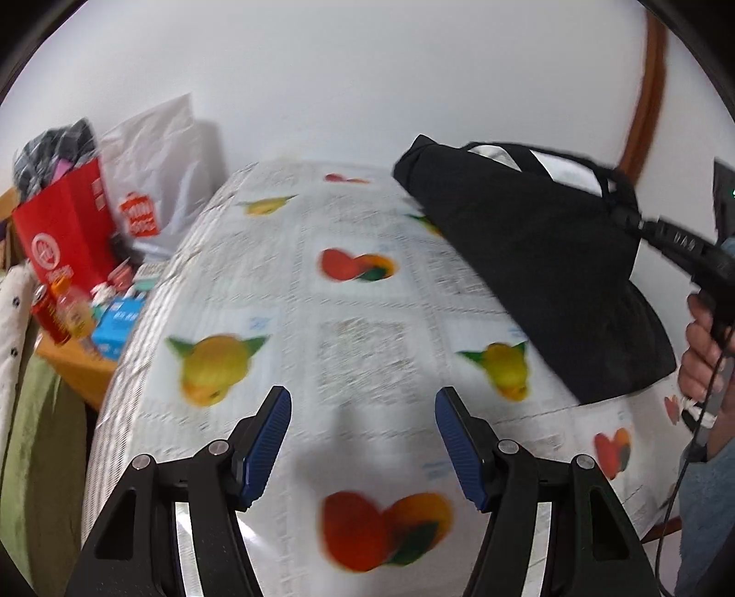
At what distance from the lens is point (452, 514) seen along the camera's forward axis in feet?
0.467

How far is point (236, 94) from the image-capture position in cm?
36.9

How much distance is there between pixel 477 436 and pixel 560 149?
75.3 cm

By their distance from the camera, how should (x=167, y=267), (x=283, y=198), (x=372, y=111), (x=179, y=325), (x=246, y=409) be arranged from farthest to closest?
(x=372, y=111) > (x=283, y=198) > (x=167, y=267) > (x=179, y=325) > (x=246, y=409)

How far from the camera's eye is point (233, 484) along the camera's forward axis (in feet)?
0.205

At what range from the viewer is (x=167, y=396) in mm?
163

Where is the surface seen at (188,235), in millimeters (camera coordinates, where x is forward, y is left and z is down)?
(289, 214, -104)

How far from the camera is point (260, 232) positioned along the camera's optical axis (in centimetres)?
30.6

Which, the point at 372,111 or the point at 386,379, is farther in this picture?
the point at 372,111

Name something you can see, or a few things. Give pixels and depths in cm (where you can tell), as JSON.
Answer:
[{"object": "fruit-print cloth", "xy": [348, 331], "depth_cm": 23.3}, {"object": "large black garment", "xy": [542, 266]}, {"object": "wooden side table", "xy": [74, 367]}, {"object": "white bag", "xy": [155, 183], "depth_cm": 35.7}, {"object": "red paper bag", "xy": [64, 234]}]

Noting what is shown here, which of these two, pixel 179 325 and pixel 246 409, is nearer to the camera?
pixel 246 409

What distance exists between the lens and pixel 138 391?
0.158 meters

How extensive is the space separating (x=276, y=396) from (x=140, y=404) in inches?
5.52

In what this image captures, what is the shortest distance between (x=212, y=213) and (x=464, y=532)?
0.435 m

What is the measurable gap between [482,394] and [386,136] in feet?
1.652

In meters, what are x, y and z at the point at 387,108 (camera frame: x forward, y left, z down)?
(0.428, -0.050, -0.407)

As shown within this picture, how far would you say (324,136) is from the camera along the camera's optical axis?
46.4 centimetres

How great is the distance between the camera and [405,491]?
0.152m
